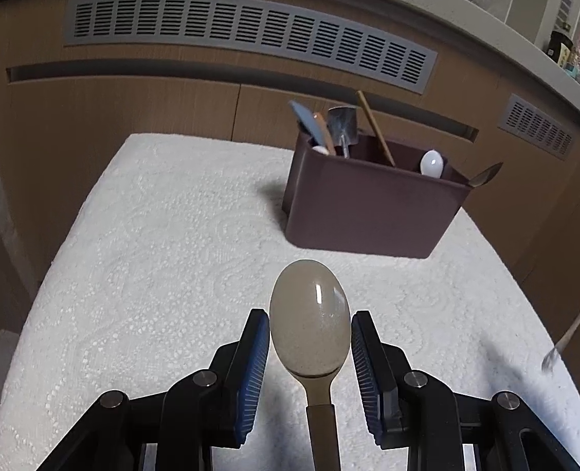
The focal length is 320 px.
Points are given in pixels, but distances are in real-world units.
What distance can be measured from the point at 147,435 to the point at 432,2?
537 millimetres

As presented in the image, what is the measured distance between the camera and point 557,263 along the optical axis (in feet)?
2.093

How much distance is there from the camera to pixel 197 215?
0.323 m

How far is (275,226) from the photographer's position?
1.104 ft

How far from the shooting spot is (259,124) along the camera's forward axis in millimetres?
476

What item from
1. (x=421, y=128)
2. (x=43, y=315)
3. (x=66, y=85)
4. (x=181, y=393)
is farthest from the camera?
(x=421, y=128)

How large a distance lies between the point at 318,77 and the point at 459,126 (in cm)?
28.9

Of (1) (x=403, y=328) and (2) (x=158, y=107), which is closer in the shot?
(1) (x=403, y=328)

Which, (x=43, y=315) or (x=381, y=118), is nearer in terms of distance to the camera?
(x=43, y=315)

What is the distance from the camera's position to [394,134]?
1.653 feet

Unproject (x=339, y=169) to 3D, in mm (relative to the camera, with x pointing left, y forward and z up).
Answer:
(-42, 263, 56)

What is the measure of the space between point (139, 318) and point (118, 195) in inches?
6.52

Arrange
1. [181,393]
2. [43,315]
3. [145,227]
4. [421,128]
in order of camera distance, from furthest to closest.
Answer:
[421,128] → [145,227] → [43,315] → [181,393]

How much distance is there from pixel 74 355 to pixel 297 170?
0.839ft

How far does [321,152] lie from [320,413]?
0.209 meters

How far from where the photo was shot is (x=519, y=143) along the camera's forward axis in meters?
0.524

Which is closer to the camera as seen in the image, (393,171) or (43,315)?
(43,315)

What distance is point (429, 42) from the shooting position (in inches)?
15.73

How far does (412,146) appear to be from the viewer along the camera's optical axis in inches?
13.27

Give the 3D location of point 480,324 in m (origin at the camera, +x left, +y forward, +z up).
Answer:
(-0.202, 0.283, -0.095)

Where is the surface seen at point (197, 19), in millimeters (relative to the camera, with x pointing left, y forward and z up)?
(135, 355, 301)

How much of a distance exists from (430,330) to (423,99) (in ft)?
1.272

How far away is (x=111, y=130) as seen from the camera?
1.449 feet
